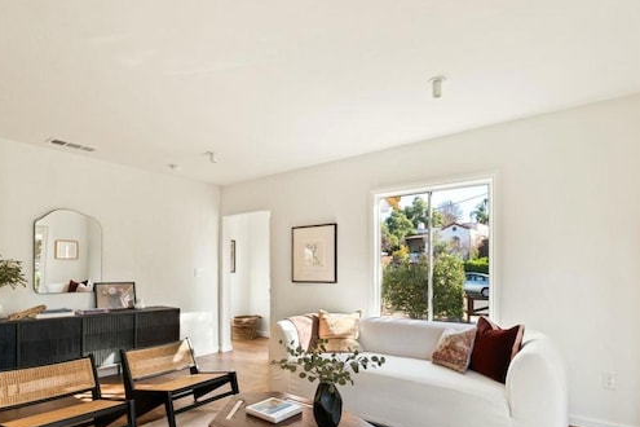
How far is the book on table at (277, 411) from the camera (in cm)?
235.7
